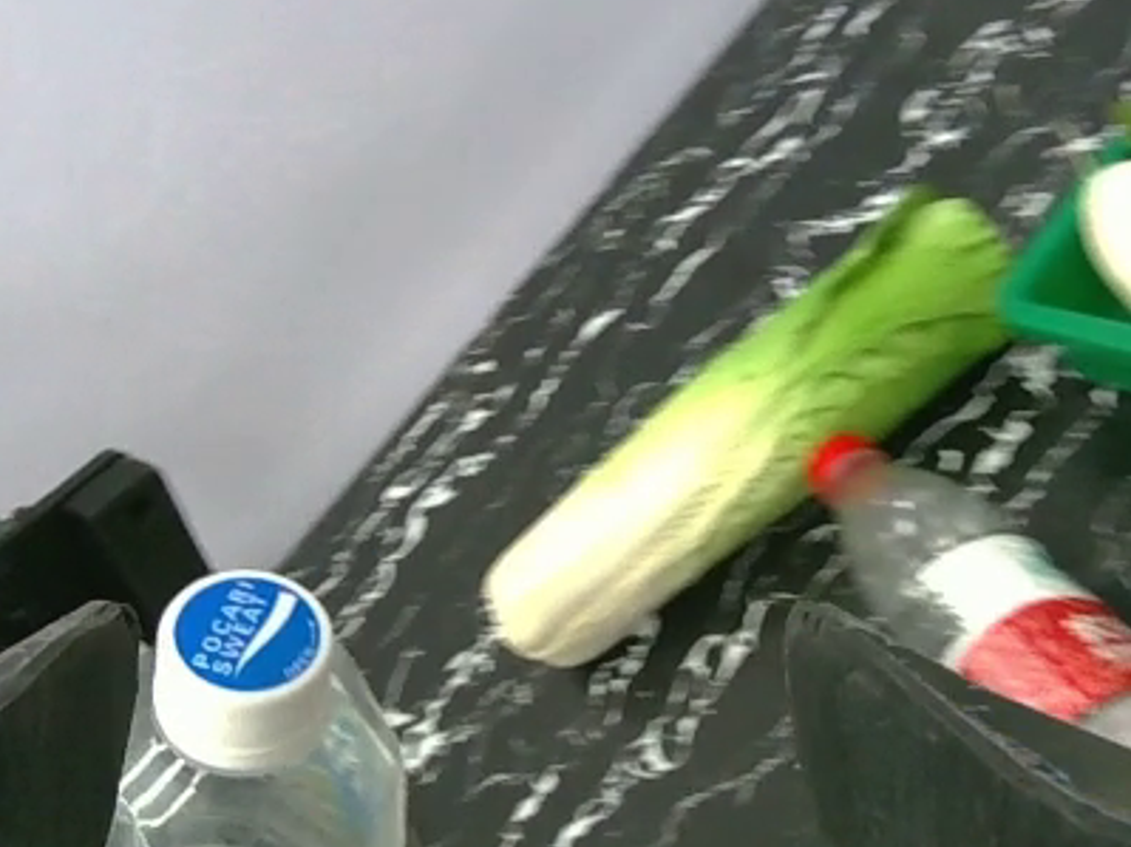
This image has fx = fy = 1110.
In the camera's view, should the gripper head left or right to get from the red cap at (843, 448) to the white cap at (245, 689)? left
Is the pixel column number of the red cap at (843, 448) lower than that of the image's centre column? no
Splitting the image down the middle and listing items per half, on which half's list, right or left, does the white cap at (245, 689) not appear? right
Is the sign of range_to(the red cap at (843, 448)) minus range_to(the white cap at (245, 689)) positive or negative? positive
